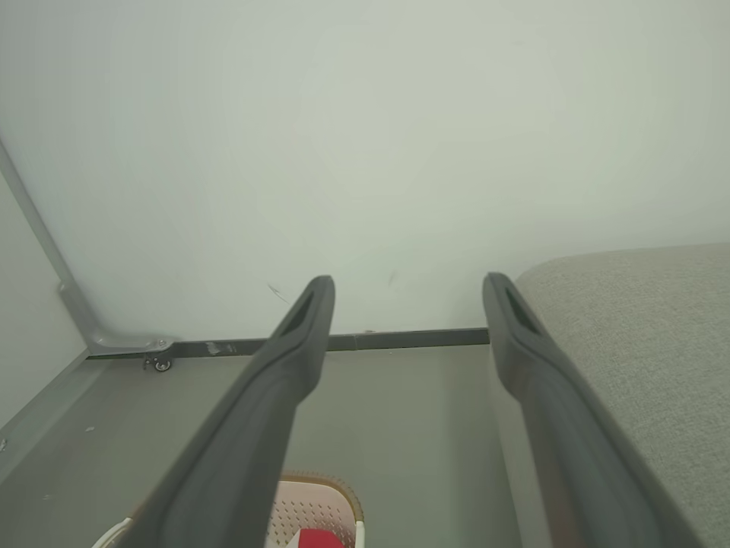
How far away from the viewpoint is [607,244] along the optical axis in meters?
0.71

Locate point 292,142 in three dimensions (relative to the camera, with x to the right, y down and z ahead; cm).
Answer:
(-12.8, -24.0, 71.8)

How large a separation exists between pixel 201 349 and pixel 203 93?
0.60 meters

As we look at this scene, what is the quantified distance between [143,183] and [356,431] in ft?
2.16

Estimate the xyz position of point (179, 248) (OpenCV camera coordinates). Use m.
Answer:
(-0.401, -0.055, 0.859)

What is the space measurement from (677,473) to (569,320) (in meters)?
0.17

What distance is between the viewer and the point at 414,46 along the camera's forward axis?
2.022 ft

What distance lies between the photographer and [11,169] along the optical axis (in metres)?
0.82

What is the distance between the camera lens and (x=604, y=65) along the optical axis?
582 mm

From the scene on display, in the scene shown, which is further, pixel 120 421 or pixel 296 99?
pixel 120 421

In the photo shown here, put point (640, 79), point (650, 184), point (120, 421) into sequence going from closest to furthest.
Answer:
1. point (640, 79)
2. point (650, 184)
3. point (120, 421)

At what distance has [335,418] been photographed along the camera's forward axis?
0.75 metres

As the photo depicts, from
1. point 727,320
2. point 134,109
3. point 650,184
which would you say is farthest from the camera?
point 134,109

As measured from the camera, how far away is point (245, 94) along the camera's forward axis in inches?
27.27

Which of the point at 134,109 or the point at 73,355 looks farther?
the point at 73,355

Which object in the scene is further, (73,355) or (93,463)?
(73,355)

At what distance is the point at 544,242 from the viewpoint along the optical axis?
734mm

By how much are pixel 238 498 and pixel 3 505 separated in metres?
0.97

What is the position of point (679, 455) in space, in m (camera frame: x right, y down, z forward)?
(0.213, 0.122, 0.224)

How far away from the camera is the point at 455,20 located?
591mm

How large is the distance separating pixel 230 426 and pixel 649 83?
782 mm

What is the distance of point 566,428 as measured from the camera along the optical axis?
6.1cm

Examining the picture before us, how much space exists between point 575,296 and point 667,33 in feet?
1.58
